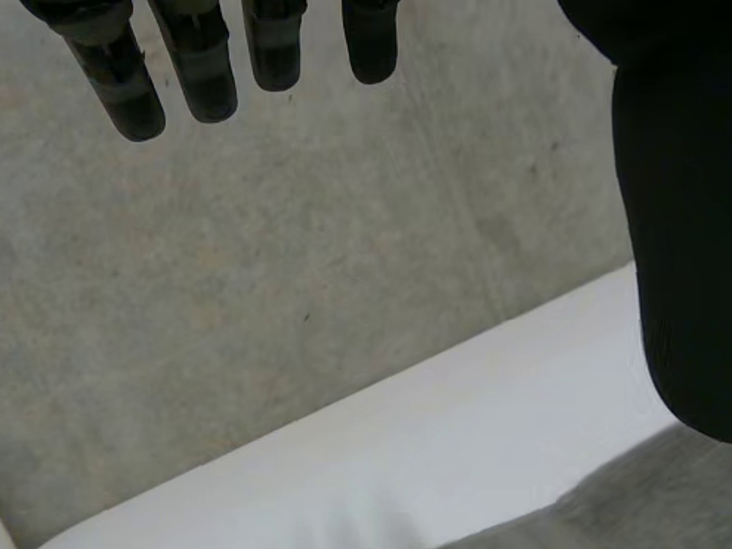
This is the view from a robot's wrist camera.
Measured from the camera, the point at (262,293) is 24.6 inches away.
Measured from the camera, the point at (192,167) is 24.0 inches away.
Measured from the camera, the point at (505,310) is 26.6 inches away.
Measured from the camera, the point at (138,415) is 23.9 inches away.
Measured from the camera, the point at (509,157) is 26.5 inches away.
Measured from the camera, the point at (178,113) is 23.8 inches away.
